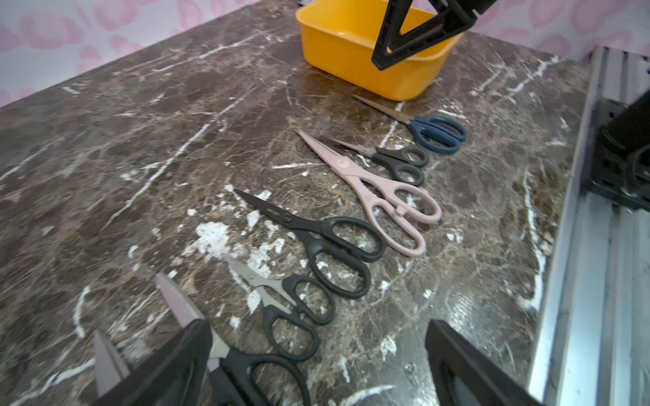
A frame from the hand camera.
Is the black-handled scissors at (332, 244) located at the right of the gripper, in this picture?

yes

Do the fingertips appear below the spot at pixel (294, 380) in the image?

no

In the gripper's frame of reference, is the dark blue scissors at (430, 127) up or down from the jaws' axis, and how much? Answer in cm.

3.4 centimeters up

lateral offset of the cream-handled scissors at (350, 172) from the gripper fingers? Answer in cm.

3.8 centimeters to the right

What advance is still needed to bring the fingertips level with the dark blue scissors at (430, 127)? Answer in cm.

about 25.1 centimeters

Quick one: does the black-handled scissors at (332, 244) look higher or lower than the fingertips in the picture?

higher

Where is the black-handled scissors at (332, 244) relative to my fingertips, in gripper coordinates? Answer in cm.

1.5 centimeters to the right, 4.7 centimeters down, 11.9 centimeters forward

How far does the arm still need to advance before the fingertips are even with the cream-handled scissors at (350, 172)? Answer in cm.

about 18.9 centimeters

